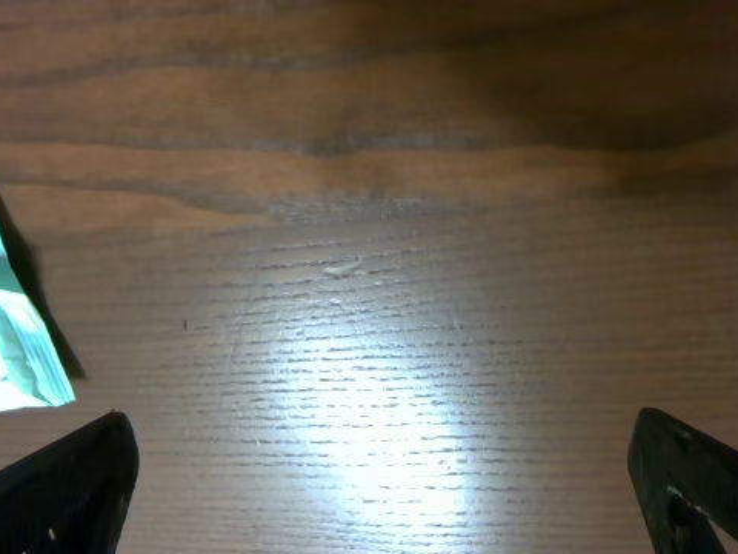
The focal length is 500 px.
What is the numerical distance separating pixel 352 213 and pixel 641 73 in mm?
92

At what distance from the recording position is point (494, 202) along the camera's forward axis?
153 millimetres

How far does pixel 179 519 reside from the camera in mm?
204

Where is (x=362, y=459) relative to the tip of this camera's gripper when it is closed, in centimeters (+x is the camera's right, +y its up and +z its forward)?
(-0.3, -3.3, 8.9)

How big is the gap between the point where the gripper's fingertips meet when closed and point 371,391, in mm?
81

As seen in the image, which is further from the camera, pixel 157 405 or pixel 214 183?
pixel 157 405

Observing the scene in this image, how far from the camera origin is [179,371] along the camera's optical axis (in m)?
0.184

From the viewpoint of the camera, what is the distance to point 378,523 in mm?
191

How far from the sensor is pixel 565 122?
0.144m

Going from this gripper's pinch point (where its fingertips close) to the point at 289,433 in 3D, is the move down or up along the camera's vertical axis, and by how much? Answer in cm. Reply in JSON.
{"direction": "down", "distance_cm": 2.3}

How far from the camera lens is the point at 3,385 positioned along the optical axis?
17.9cm

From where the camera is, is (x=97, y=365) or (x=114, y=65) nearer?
(x=114, y=65)

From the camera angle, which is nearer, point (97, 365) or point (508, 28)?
point (508, 28)

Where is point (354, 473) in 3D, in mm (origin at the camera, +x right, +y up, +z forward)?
(-5, -73, 186)

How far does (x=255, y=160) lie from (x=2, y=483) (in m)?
0.113

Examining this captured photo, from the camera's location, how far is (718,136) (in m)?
0.139

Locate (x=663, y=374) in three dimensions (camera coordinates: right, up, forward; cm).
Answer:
(9.6, -3.2, 16.0)

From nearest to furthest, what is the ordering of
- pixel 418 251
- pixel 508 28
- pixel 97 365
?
pixel 508 28 → pixel 418 251 → pixel 97 365

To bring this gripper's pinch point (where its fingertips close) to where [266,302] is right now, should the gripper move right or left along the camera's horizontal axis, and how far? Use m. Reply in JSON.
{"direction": "left", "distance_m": 0.036}

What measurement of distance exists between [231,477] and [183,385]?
42 mm

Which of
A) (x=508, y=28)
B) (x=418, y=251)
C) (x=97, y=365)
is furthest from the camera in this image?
(x=97, y=365)

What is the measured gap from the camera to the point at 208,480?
0.196 meters

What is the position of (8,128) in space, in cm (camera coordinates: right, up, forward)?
(-12.1, 5.0, 16.7)

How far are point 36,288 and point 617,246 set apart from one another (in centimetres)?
20.1

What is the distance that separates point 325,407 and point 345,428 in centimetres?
1.1

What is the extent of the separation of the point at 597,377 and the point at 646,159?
71 millimetres

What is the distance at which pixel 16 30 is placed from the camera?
158 mm
